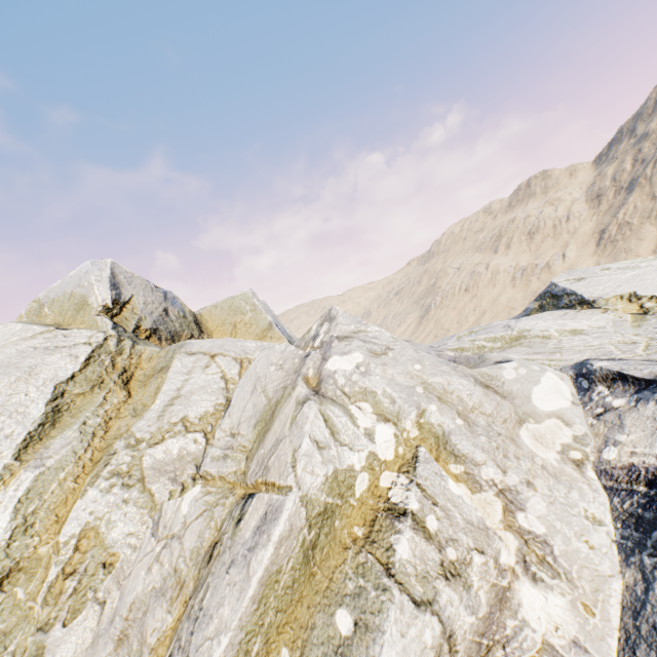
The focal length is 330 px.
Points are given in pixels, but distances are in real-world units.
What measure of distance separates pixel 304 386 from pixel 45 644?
6.48 metres

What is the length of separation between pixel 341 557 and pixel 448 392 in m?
2.90

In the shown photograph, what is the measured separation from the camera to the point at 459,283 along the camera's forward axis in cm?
7919

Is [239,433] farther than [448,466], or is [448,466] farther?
[239,433]

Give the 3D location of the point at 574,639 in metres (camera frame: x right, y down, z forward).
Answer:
(2.48, 3.13, 3.31)

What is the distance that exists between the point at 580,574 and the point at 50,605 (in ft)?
28.7

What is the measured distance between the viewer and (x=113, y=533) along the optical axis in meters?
7.08

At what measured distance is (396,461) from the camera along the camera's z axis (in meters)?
5.00

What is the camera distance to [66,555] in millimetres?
6699

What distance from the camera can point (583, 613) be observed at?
11.0 feet

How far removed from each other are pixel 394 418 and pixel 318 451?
1351 millimetres

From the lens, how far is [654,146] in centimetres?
5641

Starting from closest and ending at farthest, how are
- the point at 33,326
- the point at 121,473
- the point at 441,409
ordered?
the point at 441,409 < the point at 121,473 < the point at 33,326

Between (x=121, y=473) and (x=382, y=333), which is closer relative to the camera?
(x=382, y=333)

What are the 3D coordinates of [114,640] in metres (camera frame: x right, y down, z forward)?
(-3.57, 5.20, 5.48)

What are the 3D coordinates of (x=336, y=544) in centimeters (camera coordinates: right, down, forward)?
(11, 296, 450)

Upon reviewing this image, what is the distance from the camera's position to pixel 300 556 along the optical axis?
417 centimetres

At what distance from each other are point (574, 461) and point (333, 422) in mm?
3275

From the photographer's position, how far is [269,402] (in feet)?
22.3

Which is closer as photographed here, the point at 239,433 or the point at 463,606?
the point at 463,606

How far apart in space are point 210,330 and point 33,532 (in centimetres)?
1018

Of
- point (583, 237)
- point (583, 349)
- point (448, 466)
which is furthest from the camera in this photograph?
point (583, 237)

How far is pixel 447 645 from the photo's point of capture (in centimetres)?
341
